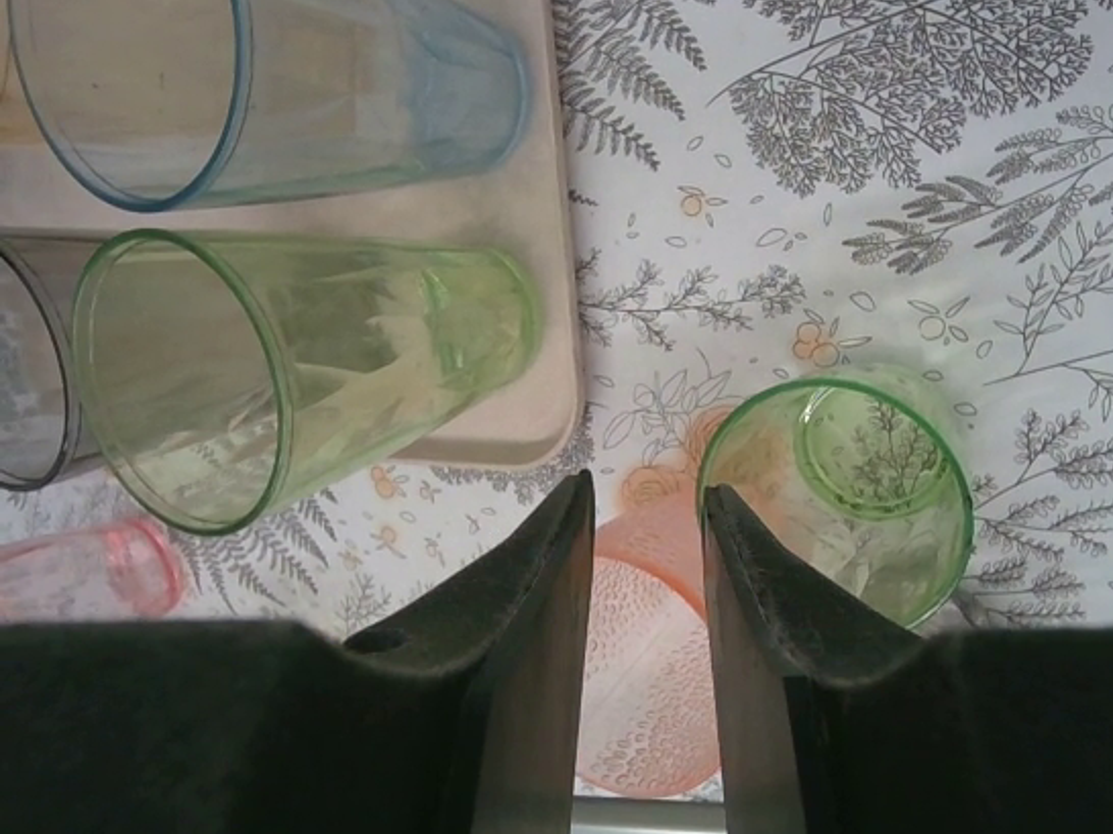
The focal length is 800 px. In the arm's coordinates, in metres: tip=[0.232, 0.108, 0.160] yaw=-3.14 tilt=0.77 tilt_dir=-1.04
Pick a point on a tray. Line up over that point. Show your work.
Tray: at (514, 206)
Going straight down, the gripper lands at: (840, 368)
Gap right in the image ≈ -0.129 m
Gap up in the image ≈ 0.055 m
Image right, in the arm's axes = (cos(yaw), sin(yaw)) = (cos(-3.14), sin(-3.14)) = (-1.000, -0.002)
Image up, in the arm's axes = (-sin(yaw), cos(yaw)) = (0.002, -1.000)
Move = gap right × image right + gap up × image up = -0.129 × (-1.000, -0.002) + 0.055 × (0.002, -1.000) = (0.129, -0.055) m
Goal = tip + move = (0.232, 0.108) + (0.129, -0.055) = (0.361, 0.053) m
Distance to move = √(0.129² + (-0.055)²) = 0.140 m
Lined up to begin with (within 0.02 m)? 0.140 ≥ 0.02, so no
